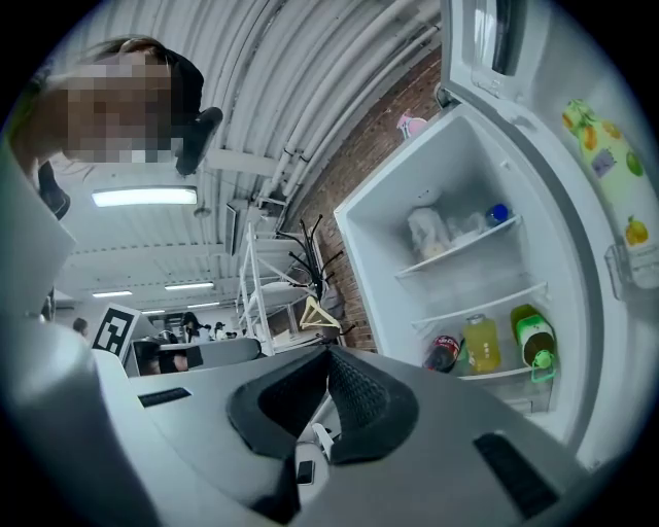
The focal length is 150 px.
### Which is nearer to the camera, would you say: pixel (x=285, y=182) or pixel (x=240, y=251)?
Pixel (x=285, y=182).

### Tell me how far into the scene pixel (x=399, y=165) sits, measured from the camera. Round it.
Approx. 32 centimeters.

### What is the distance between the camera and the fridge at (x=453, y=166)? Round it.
Approx. 33 centimeters.

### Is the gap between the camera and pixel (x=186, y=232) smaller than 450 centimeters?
Yes.

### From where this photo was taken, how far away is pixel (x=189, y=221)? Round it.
Approx. 193 centimeters.

